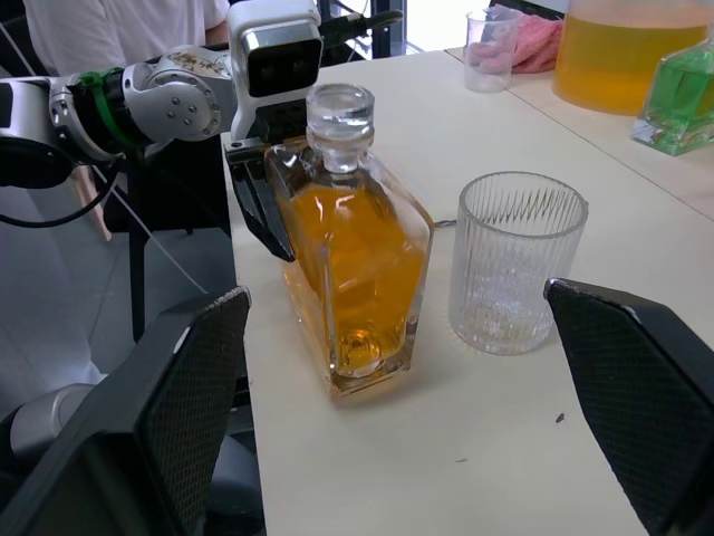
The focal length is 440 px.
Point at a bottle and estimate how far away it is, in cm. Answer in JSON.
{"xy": [360, 233], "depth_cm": 18.5}
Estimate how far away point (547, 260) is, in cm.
22.4
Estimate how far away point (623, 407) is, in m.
0.075
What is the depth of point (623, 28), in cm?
48.2
